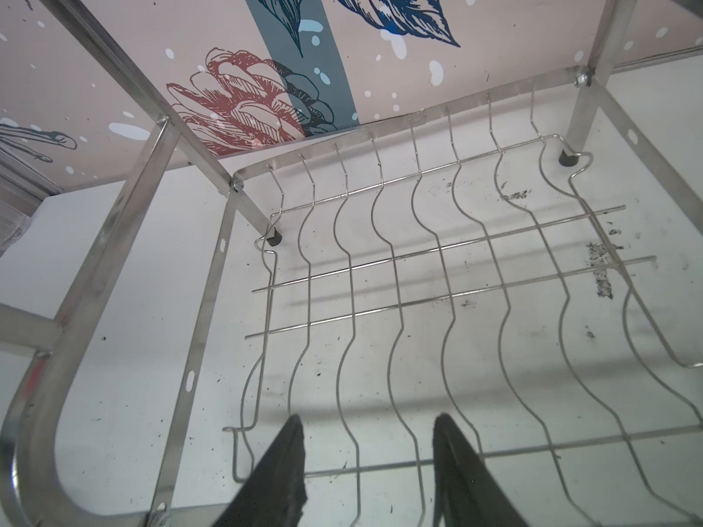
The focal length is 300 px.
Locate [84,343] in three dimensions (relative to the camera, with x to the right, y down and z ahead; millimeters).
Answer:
(-122, 34, 144)

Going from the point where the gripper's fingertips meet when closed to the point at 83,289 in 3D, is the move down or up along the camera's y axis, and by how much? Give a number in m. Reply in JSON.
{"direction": "up", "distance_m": 0.037}

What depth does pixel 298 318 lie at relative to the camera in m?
0.280

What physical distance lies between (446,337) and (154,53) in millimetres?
480

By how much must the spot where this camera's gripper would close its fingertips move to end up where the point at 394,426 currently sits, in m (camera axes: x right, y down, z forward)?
(0.027, 0.060, 0.118)

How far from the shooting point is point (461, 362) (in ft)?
0.711

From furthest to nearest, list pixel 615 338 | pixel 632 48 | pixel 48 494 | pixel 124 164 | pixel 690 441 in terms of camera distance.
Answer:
pixel 124 164 > pixel 632 48 > pixel 615 338 > pixel 690 441 > pixel 48 494

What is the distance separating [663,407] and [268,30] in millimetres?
485

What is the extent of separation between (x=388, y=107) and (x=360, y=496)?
40.6 centimetres

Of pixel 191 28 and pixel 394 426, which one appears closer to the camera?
pixel 394 426

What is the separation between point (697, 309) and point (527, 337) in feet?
0.355

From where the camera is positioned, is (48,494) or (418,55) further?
(418,55)

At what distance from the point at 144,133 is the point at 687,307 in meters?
0.679

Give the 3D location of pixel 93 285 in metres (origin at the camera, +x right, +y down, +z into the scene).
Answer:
(-0.126, 0.010, 0.154)

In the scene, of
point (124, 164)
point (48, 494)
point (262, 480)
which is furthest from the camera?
point (124, 164)

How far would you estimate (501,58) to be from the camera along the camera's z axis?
0.340m

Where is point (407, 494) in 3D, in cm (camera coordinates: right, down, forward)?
(3.7, 14.0, 19.1)

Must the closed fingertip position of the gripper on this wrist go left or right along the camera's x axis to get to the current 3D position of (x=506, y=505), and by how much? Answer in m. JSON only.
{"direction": "right", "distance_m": 0.026}

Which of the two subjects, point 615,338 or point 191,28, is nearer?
point 615,338

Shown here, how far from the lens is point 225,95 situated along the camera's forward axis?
1.405 feet

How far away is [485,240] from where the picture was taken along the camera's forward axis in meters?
0.255

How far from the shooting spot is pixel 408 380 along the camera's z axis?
223 mm

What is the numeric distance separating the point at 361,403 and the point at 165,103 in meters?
0.250

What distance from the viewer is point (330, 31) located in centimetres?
34.8

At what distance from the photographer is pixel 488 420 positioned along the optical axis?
19.5 centimetres

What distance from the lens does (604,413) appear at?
0.176 meters

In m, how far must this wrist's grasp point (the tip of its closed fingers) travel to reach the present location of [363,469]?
0.139
